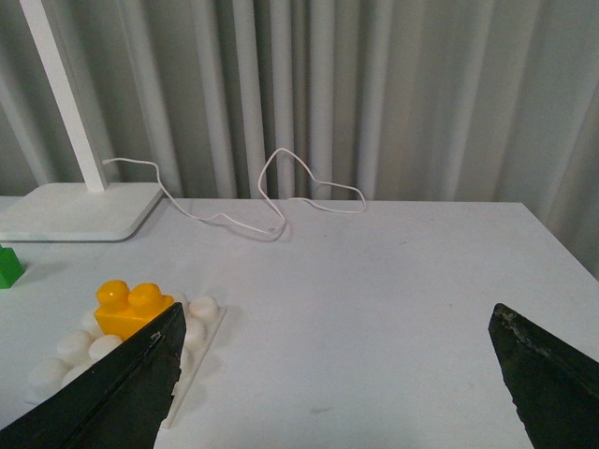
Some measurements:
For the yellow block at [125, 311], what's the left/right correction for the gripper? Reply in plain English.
The lateral shift required before the jaws line up with the yellow block at [125, 311] is 6.0 inches left.

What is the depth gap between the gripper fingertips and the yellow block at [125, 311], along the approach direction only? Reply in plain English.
In the gripper's forward direction, the gap from the tips to the yellow block at [125, 311] measures 6.1 inches.

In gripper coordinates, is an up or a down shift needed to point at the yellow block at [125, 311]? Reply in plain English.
In the gripper frame, pointing straight at the yellow block at [125, 311] requires the gripper to move down.

